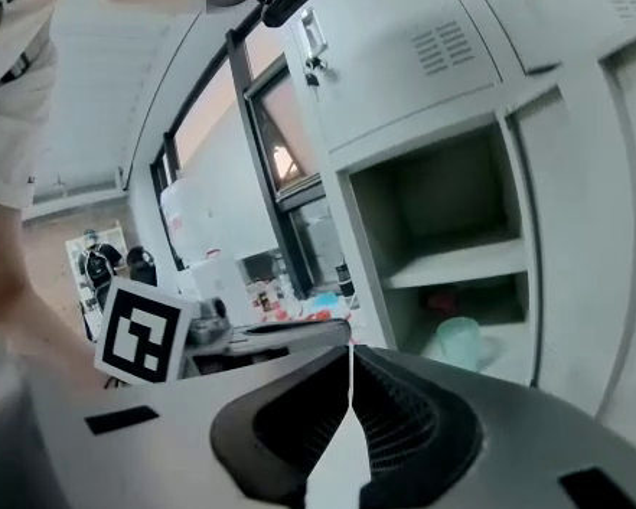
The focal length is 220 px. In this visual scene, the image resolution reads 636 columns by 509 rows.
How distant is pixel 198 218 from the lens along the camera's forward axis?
1151 mm

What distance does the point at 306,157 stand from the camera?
1.267 metres

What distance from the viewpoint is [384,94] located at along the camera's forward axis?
241 mm

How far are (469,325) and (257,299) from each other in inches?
55.00

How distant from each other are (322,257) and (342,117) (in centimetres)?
119.8

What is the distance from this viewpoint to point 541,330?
0.199 m

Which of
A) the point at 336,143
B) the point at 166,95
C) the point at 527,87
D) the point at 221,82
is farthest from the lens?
the point at 166,95

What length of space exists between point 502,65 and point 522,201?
16.6 cm

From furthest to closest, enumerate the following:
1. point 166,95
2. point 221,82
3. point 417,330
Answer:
point 166,95 → point 221,82 → point 417,330

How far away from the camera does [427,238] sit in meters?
0.585

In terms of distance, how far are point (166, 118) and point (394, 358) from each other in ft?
10.220

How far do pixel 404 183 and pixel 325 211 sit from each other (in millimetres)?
728

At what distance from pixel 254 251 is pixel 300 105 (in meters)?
1.610

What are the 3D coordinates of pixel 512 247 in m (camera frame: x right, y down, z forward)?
(0.329, -0.007, 0.285)

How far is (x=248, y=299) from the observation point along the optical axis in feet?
4.216

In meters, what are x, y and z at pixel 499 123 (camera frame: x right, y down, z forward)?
(0.206, -0.151, 0.172)

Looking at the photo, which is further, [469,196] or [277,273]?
[277,273]

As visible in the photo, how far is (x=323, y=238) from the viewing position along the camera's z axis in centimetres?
141.0

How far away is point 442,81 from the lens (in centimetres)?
19.2

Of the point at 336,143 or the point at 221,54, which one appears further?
the point at 221,54

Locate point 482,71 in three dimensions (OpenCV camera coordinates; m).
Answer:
(0.185, -0.214, 0.159)

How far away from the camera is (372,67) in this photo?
9.26 inches

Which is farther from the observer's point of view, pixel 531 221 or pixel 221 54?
pixel 221 54
